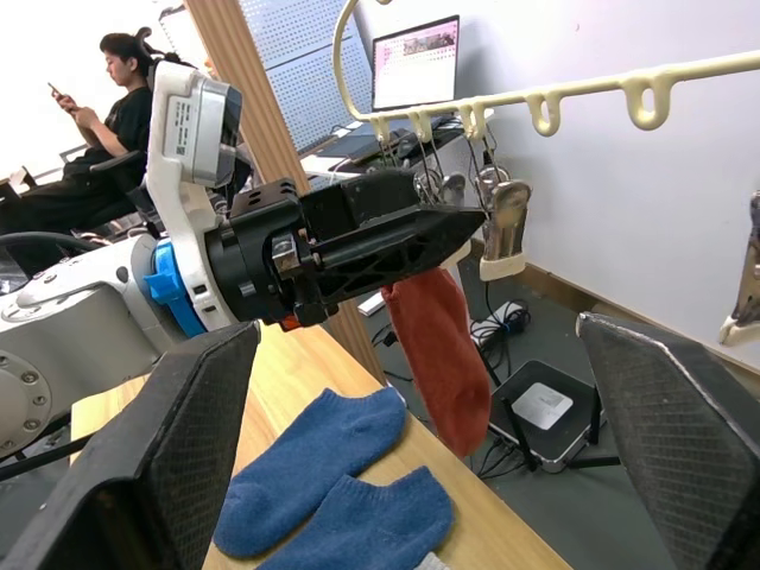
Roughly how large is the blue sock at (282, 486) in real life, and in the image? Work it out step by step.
Real size ~ 18.9 cm
Opposite edges: (217, 546), (391, 388)
Apparent size = sqrt((391 - 217)**2 + (546 - 388)**2) = 235 px
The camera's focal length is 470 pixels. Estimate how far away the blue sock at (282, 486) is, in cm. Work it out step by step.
Distance from the camera = focal length * real size / apparent size = 470 * 18.9 / 235 = 37.8 cm
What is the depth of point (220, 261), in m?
0.190
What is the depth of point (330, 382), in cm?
50.3
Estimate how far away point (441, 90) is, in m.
1.260
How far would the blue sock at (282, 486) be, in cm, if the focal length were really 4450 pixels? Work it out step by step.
Distance from the camera = focal length * real size / apparent size = 4450 * 18.9 / 235 = 357.9 cm
